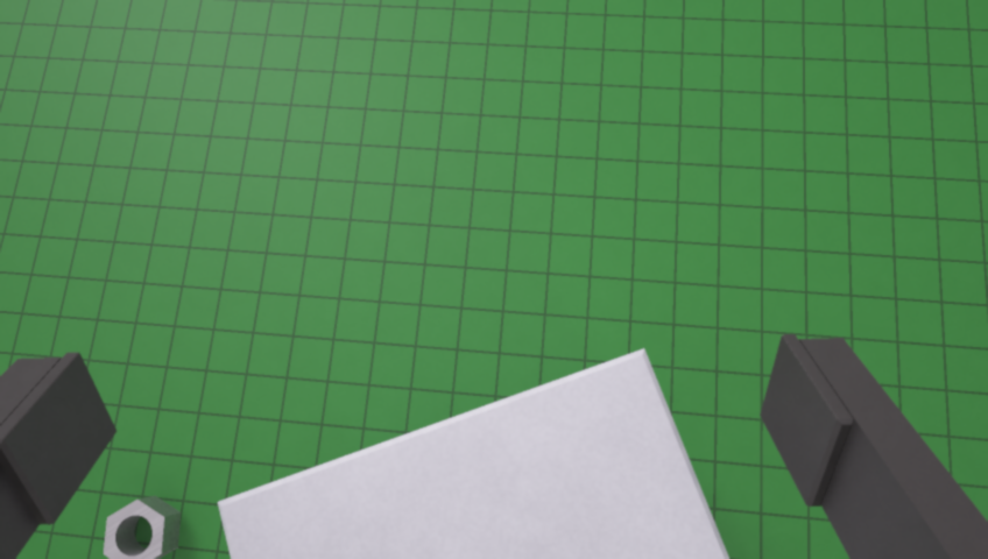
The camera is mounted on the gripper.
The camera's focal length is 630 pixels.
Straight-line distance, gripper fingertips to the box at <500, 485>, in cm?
~1.8 centimetres
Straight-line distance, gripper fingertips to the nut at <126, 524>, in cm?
~13.1 centimetres
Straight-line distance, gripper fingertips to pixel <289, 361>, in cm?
~10.3 centimetres
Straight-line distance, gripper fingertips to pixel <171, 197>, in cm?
~14.4 centimetres
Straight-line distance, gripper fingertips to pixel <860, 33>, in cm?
~18.3 centimetres
